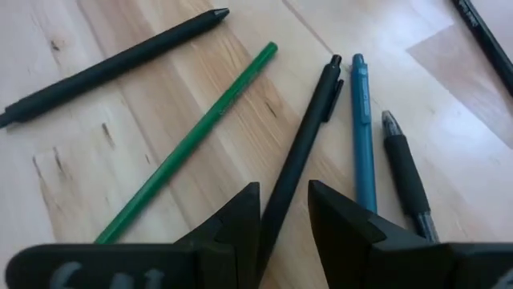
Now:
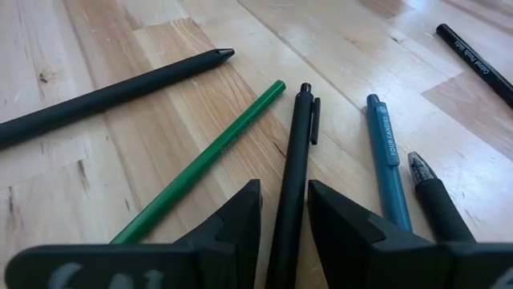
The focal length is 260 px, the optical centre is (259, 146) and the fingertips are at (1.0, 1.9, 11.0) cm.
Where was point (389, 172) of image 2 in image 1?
[362, 130]
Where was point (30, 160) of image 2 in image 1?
[64, 124]
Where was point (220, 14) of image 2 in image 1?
out of view
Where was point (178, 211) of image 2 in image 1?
[189, 165]
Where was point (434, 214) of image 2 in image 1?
[396, 164]
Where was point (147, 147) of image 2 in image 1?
[157, 110]
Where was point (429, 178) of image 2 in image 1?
[396, 134]
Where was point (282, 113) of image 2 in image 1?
[274, 74]
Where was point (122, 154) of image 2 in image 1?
[137, 117]
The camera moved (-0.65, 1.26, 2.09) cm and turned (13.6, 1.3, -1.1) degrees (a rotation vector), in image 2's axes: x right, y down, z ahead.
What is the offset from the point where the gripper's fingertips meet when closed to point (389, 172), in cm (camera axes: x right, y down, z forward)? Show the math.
Match in image 1: (362, 130)
Lens distortion: small
Corrected for the turn = (362, 130) rotated by (-13.6, -1.3, 1.1) degrees = (356, 194)
Shift in x = 356 - 389 = -33 px
Pixels from centre = 356 - 259 = 97 px
Depth = (focal length × move right - pixels from centre × move ahead) / shift = (260 × (-0.65) - 97 × 2.09) / (-33) = (-169 - 202.73) / (-33) = -371.73 / (-33) = 11.3 cm
Right of the camera = (x - centre x) × depth / focal length = (389 - 259) × 11.3 / 260 = 5.7 cm
Down from the camera = (y - centre y) × depth / focal length = (172 - 146) × 11.3 / 260 = 1.1 cm
From the fingertips = (right, down, depth) - fingertips = (5.7, 1.1, 11.3) - (1.0, 1.9, 11.0) = (4.7, -0.8, 0.3) cm
If I closed now, would that point be between the fingertips? maybe
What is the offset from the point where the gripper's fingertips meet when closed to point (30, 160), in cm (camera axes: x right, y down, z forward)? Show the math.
Match in image 1: (64, 124)
Lens distortion: small
Corrected for the turn = (64, 124) rotated by (-13.6, -1.3, 1.1) degrees = (53, 182)
Shift in x = 53 - 30 = 23 px
Pixels from centre = 53 - 259 = -206 px
Depth = (focal length × move right - pixels from centre × move ahead) / shift = (260 × (-0.65) - (-206) × 2.09) / 23 = (-169 - (-430.54)) / 23 = 261.54 / 23 = 11.4 cm
Right of the camera ≈ -10.2 cm
Down from the camera ≈ 0.6 cm
From the fingertips = (right, down, depth) - fingertips = (-10.2, 0.6, 11.4) - (1.0, 1.9, 11.0) = (-11.2, -1.3, 0.4) cm
If I closed now, would that point be between the fingertips? no
